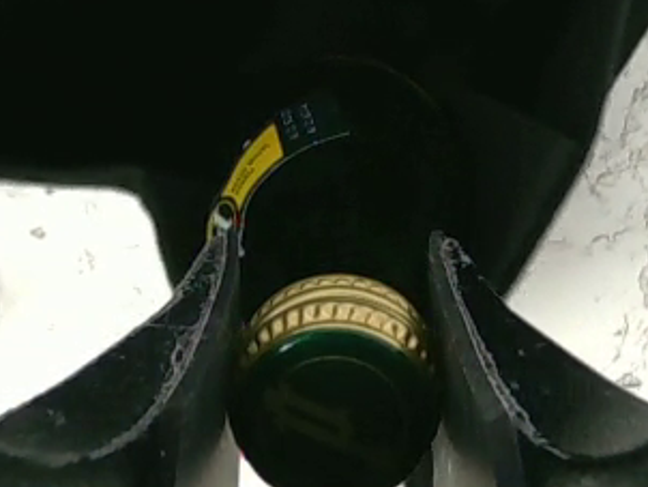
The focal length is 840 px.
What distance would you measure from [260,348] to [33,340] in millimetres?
434

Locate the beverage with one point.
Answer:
[331, 395]

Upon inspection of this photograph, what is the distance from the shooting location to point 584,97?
0.193m

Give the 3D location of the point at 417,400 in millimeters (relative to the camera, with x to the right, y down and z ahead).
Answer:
(9, 15, 81)

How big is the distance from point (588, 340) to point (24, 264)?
1.052ft

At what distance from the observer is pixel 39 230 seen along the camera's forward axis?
0.497 meters

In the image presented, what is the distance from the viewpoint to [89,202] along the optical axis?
1.610 feet

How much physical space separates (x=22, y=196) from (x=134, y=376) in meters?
0.440

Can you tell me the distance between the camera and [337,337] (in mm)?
103

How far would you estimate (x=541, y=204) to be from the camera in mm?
196

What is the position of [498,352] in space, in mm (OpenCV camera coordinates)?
(20, 12, 96)

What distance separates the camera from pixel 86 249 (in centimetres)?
49.2

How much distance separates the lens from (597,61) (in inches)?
7.47

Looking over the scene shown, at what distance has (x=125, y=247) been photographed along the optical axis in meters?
0.488
